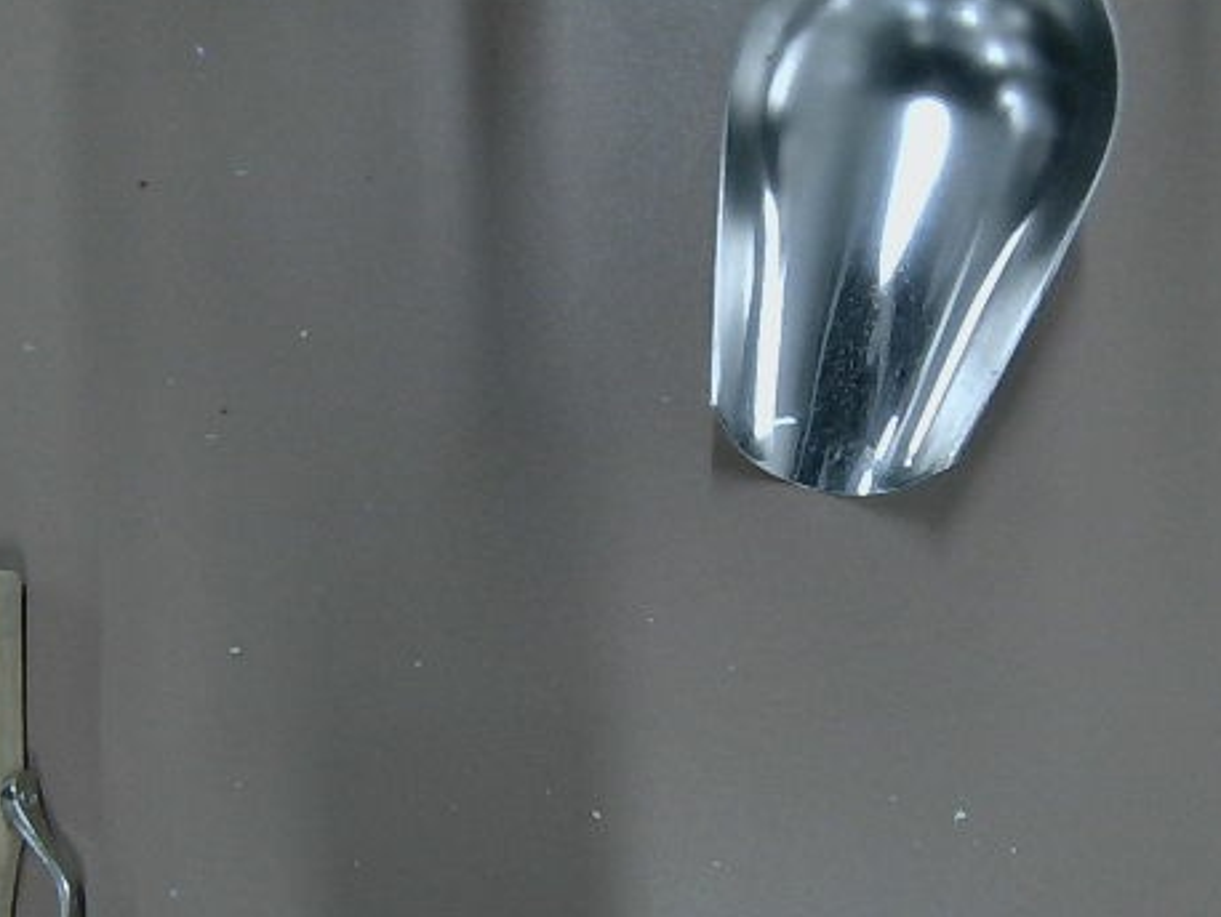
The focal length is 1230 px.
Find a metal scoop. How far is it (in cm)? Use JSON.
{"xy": [915, 142], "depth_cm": 32.5}
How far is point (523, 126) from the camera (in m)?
0.36
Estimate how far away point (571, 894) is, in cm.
36.2
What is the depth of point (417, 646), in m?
0.37
